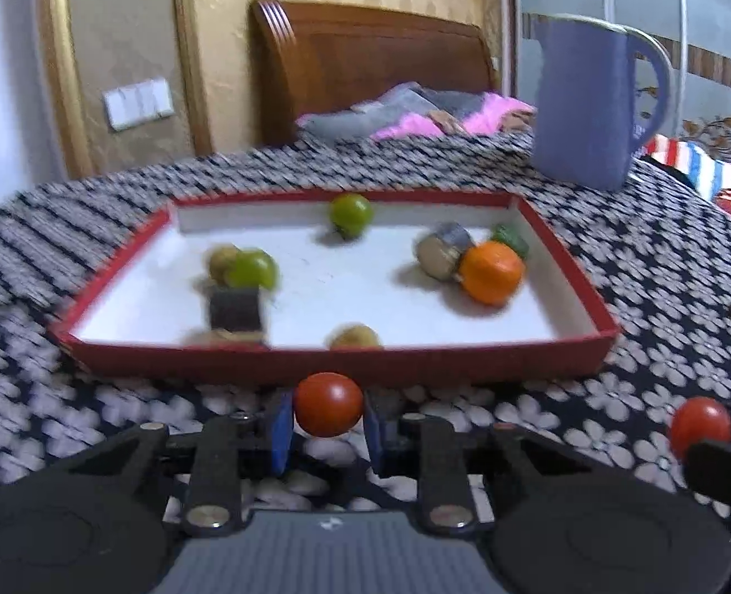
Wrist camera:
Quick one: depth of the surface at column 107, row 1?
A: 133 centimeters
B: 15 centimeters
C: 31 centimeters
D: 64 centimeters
D
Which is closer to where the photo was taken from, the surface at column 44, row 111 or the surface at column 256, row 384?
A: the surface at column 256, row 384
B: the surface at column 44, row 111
A
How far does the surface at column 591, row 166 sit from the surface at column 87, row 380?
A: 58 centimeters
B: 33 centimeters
A
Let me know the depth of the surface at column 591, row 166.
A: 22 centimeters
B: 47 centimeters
B
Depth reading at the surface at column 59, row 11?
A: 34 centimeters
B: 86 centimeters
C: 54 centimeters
C
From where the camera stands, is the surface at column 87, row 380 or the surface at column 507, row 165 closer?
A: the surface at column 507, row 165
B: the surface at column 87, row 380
B
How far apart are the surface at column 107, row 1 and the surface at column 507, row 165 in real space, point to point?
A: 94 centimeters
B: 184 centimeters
A
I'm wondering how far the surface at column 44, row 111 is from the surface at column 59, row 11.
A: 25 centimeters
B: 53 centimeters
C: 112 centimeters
A
